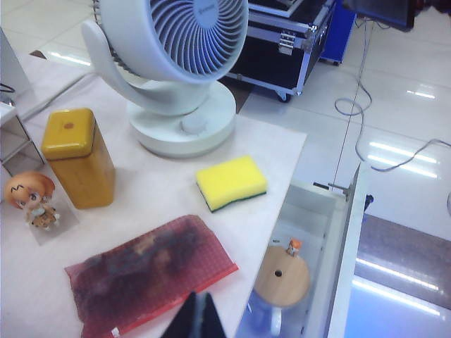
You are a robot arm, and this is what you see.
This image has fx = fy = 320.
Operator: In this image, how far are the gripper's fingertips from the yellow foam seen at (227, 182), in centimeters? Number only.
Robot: 42.1
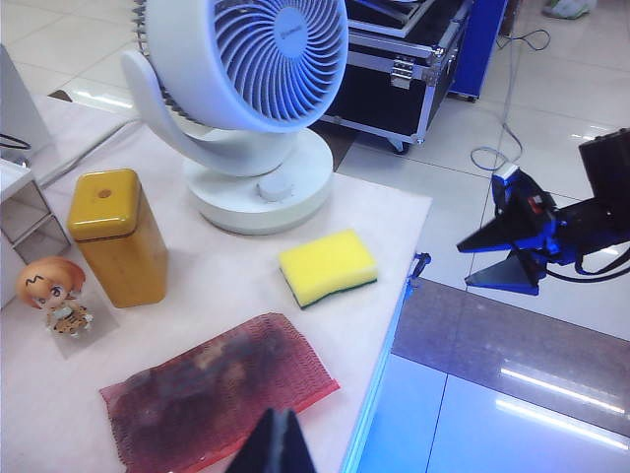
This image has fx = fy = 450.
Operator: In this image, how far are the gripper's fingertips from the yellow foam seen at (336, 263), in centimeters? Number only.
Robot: 43.0
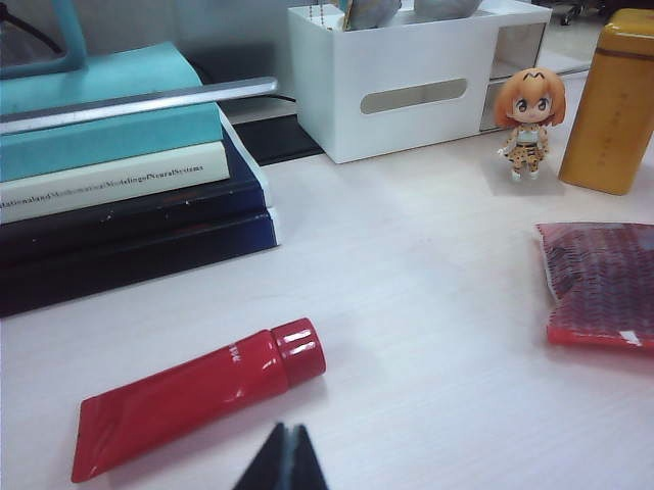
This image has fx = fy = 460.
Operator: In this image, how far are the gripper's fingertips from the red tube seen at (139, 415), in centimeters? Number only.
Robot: 15.3
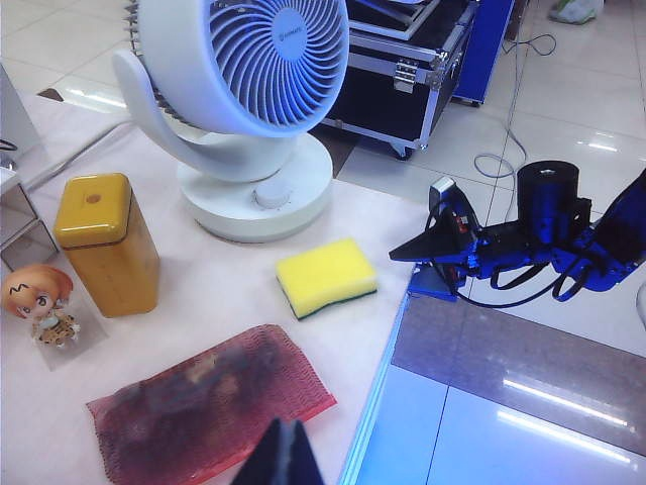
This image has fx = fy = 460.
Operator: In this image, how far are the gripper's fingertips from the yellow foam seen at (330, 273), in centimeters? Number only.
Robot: 42.6
